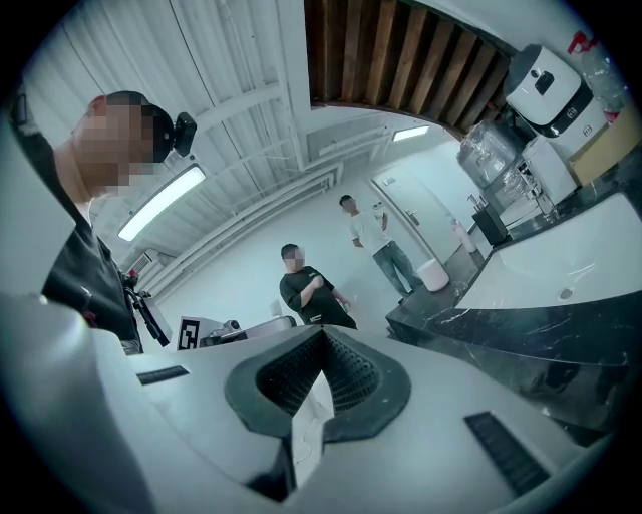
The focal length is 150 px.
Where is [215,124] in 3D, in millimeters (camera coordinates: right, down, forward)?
(-1070, -1255, 1062)

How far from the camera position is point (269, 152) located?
1.706m

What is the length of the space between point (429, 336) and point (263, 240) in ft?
7.727

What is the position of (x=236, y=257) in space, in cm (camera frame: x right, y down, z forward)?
(-136.1, 13.5, 222.3)

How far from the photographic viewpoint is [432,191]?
2.500m

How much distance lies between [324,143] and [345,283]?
6.947 ft

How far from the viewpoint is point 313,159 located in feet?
7.082

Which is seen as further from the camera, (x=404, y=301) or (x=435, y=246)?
(x=435, y=246)

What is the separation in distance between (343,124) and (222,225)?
232.5 cm

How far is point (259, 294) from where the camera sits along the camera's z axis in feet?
6.716

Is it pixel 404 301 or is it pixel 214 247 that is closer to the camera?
pixel 404 301

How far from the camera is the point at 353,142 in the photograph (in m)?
2.032

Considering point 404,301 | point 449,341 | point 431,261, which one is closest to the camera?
point 449,341

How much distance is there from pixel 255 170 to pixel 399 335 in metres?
2.324

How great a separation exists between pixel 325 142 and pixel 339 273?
1990 millimetres

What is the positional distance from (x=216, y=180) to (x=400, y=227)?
110.20 inches

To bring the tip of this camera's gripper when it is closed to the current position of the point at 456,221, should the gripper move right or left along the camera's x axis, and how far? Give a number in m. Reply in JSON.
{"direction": "right", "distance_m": 0.569}

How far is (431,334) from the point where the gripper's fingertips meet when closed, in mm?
355

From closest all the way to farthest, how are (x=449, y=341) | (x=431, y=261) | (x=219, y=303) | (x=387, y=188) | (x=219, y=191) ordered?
(x=449, y=341) < (x=431, y=261) < (x=219, y=191) < (x=219, y=303) < (x=387, y=188)

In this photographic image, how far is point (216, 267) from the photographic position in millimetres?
2183

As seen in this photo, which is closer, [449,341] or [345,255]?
[449,341]

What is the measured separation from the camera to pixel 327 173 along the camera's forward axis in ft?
7.280

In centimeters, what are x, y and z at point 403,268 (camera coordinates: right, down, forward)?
(104.6, 24.6, 175.1)

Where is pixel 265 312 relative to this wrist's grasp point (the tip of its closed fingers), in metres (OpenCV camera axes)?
(-0.784, 0.851, 1.861)

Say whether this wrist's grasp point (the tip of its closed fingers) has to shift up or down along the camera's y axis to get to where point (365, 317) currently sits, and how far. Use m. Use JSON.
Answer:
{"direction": "down", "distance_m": 0.882}

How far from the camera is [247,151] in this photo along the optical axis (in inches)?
60.34

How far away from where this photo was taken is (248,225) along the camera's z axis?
223.6 centimetres
